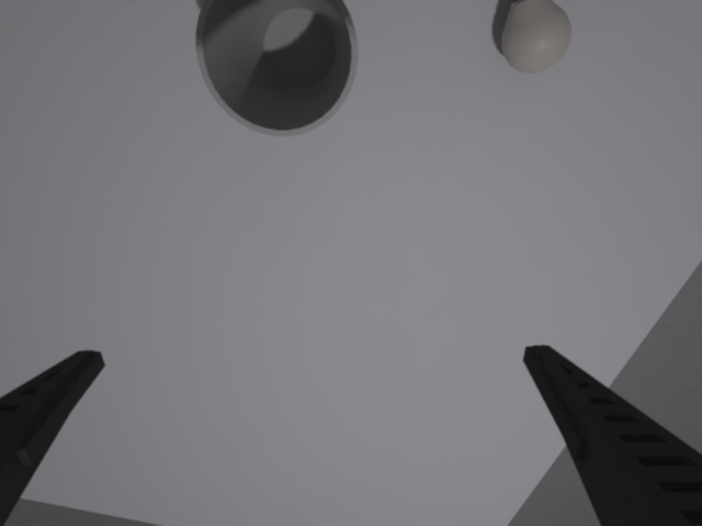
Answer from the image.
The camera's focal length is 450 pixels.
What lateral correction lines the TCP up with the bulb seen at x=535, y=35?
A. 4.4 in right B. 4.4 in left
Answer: A.
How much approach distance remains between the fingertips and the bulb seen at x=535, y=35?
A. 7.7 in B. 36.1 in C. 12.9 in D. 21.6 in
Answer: A.
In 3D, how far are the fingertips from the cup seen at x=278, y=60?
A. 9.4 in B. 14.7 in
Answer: A.
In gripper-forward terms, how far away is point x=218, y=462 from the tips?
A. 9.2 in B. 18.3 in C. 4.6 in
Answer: A.
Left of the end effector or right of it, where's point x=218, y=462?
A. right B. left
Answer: B.
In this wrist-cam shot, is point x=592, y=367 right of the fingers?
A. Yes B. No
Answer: A.
